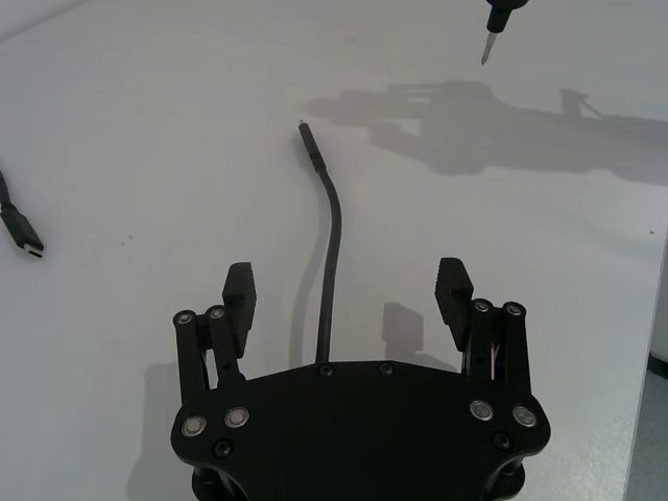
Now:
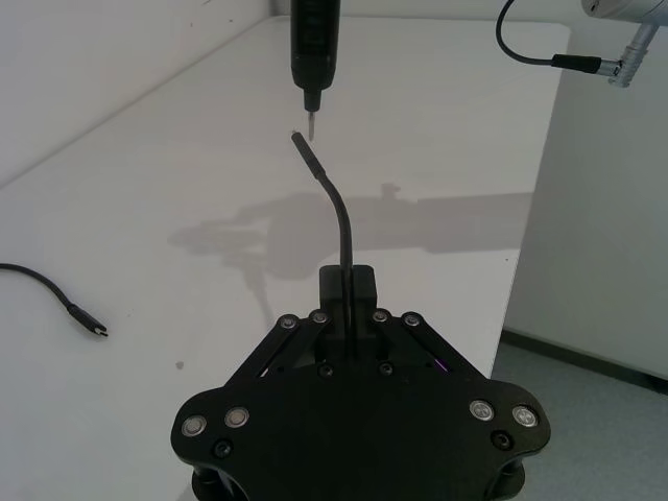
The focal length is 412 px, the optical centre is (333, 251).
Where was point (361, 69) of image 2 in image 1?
out of view
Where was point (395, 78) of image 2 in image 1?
out of view
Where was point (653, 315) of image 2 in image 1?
out of view
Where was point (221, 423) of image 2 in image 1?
on the gripper
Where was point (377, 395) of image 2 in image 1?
on the gripper
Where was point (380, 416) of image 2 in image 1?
on the gripper
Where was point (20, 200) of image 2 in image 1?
out of view
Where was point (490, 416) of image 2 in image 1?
on the gripper
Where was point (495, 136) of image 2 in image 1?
[621, 59]
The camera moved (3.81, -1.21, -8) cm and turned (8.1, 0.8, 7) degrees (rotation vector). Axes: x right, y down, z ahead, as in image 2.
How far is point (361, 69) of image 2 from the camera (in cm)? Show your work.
Match in image 1: out of view, so can't triangulate
Depth: about 58.3 cm
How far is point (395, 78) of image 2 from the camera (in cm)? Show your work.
Match in image 1: out of view, so can't triangulate
Depth: about 54.7 cm
